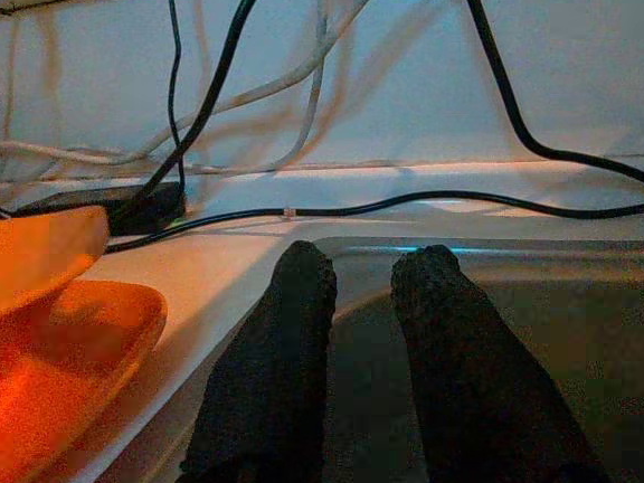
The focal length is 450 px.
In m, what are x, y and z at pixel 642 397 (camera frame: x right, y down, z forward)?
(0.180, 0.088, 0.245)

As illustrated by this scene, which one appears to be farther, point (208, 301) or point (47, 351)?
point (208, 301)

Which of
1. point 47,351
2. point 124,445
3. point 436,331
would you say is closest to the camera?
point 436,331

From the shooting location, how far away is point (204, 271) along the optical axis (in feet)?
0.982

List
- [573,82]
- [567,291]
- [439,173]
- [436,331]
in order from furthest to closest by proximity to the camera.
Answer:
1. [439,173]
2. [573,82]
3. [567,291]
4. [436,331]

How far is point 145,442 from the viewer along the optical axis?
0.165 meters

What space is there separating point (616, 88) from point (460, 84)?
98 millimetres

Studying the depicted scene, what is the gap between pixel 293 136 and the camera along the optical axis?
0.363 m

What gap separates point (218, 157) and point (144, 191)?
2.87 inches

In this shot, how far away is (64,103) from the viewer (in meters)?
0.418

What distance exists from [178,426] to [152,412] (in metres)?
0.017

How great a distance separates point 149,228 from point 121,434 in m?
0.232

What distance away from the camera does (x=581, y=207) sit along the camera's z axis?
0.294 m

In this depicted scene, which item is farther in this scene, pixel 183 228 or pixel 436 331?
pixel 183 228

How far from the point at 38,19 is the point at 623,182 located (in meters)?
0.483

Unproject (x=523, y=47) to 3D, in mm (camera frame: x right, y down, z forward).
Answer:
(131, -126, 281)

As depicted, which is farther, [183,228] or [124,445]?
[183,228]

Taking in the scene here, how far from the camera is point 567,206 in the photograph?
0.976 feet

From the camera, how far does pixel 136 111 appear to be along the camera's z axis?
1.284 ft

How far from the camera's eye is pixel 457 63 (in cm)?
29.9

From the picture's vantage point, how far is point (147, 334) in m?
0.197

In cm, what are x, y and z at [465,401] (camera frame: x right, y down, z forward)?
(2.0, 2.3, 6.3)

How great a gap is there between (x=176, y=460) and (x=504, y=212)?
10.14 inches
